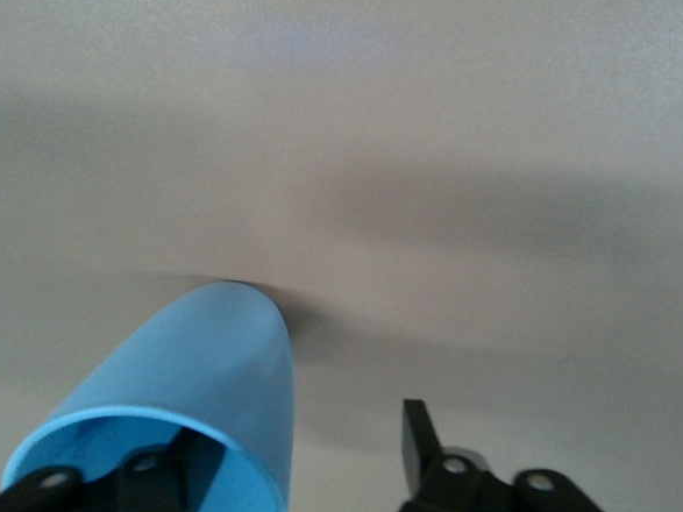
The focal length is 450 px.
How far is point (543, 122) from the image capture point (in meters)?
0.180

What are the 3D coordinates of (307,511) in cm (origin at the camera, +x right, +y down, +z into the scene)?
(-2.0, 15.2, 26.7)

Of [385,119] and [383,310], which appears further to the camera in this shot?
[383,310]

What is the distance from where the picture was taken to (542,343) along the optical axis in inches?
8.50

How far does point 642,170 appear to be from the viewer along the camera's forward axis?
184 millimetres

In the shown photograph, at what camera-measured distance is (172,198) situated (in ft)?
0.662

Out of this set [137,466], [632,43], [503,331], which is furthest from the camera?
[503,331]

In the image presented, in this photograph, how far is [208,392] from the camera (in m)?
0.124

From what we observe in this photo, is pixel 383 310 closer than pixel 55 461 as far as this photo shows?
No

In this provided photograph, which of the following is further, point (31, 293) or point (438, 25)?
point (31, 293)

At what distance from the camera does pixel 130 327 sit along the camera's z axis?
228mm

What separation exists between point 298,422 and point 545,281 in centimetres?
14.6

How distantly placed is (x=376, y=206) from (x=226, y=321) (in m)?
0.080

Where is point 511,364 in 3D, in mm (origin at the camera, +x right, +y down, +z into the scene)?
(84, 54, 221)

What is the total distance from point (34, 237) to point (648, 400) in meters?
0.312

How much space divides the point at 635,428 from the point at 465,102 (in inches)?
7.49

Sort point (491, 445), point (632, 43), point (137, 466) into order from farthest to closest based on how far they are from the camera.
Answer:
point (491, 445) > point (632, 43) > point (137, 466)

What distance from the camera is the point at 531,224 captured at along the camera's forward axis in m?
0.195

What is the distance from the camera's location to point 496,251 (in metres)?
0.201

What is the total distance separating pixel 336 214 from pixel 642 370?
0.169m

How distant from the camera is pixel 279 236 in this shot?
0.672ft

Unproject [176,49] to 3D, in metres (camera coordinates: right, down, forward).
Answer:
(-0.066, -0.082, 0.179)

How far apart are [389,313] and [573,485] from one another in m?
0.120
